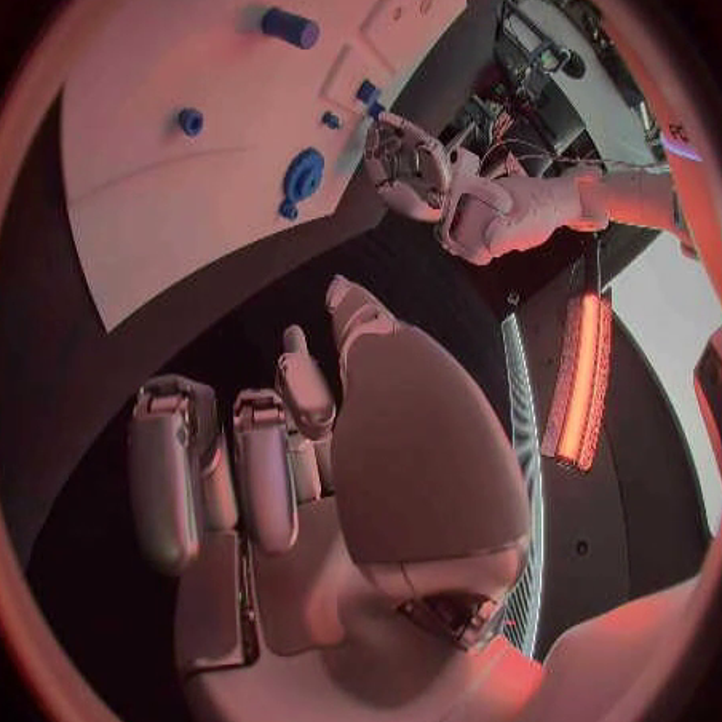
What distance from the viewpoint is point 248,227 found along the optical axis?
0.226 meters

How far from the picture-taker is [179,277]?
172mm

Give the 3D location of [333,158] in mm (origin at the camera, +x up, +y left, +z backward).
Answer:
(238, 40, -263)

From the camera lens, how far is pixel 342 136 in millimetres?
238

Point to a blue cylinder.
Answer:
(289, 24)

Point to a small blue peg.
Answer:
(190, 120)

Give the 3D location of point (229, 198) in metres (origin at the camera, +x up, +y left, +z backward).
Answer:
(0.130, 0.130, -0.168)

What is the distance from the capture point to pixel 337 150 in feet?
0.843

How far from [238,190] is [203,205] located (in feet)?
0.133

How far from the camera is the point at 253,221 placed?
22.5 centimetres

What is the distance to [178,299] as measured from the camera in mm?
192

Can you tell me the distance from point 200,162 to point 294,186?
0.427 ft

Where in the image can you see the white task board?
[171, 210]

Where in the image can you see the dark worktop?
[75,387]

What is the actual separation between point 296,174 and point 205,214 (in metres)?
0.113

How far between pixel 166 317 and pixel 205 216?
4.35 inches

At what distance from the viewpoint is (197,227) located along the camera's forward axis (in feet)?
0.510

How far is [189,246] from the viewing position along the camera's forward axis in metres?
0.161
